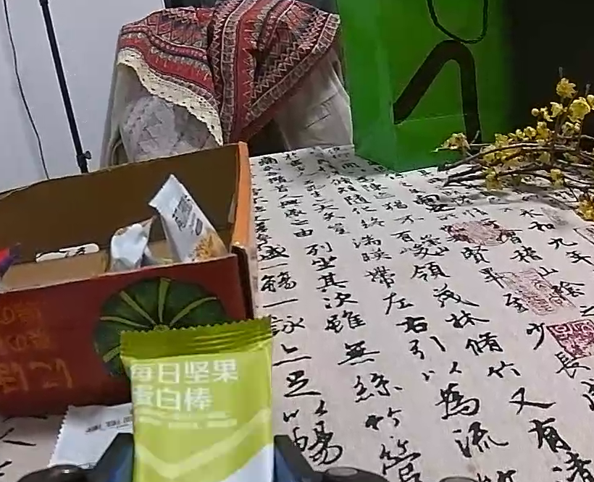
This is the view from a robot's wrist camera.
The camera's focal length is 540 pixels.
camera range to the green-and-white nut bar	13 centimetres
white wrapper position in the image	(x=90, y=427)
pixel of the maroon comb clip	maroon comb clip not visible
